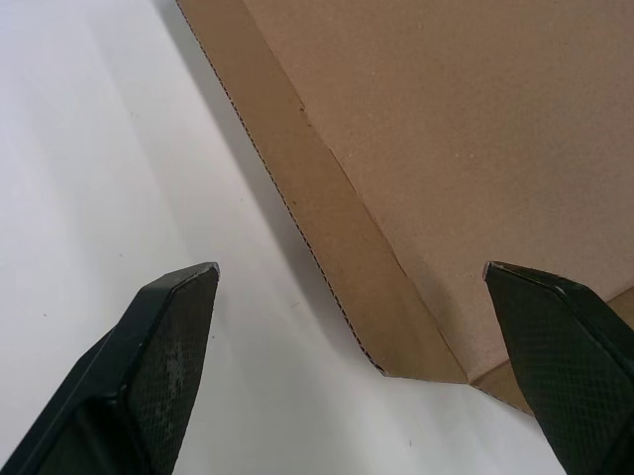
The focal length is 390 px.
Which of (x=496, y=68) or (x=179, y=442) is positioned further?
(x=496, y=68)

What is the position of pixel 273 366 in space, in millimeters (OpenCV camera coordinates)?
(-15, 42, 126)

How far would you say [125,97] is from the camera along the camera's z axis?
160 millimetres

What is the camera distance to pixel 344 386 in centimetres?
12.3

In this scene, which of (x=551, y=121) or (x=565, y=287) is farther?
(x=551, y=121)

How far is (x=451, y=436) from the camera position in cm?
11.9

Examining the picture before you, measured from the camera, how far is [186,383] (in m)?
0.076

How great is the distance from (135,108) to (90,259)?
0.065 meters

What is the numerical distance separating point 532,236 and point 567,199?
0.071 ft

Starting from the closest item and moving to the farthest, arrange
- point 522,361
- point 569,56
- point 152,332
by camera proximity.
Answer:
1. point 152,332
2. point 522,361
3. point 569,56

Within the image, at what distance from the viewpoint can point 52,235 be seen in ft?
0.463

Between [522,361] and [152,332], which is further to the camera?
[522,361]

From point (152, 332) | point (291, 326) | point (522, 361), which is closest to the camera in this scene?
point (152, 332)

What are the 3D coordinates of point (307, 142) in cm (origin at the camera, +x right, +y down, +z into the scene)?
(-0.4, -3.5, 14.4)

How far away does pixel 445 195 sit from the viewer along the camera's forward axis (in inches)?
5.55

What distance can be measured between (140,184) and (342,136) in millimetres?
79

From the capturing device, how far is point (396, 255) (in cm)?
13.4

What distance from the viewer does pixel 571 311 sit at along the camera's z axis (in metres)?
0.067

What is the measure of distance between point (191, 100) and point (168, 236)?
0.059 m

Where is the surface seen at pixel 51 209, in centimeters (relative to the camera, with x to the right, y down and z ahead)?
(-10.1, -1.0, 14.5)

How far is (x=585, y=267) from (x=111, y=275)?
166 millimetres

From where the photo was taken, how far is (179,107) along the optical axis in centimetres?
15.9
